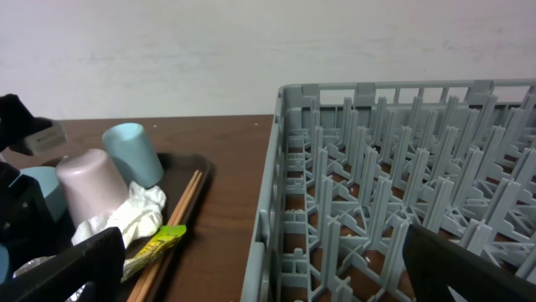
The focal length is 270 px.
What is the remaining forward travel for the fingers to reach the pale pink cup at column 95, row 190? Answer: Approximately 19.1 centimetres.
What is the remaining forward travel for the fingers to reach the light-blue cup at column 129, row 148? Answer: Approximately 26.4 centimetres.
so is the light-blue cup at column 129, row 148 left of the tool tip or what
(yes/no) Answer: yes
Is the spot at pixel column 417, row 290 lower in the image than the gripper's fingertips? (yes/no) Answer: Yes.
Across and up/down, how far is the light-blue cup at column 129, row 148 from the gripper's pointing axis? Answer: The gripper should go 18.8 centimetres to the left and 8.0 centimetres down.
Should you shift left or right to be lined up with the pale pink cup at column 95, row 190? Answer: For the pale pink cup at column 95, row 190, it's left.
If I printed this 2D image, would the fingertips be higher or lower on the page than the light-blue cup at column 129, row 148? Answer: In the 2D image, the fingertips appear lower than the light-blue cup at column 129, row 148.
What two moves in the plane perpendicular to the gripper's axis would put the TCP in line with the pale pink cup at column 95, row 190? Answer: To center the pale pink cup at column 95, row 190 on the tool axis, the gripper moves 19.7 centimetres to the left and 10.0 centimetres down.
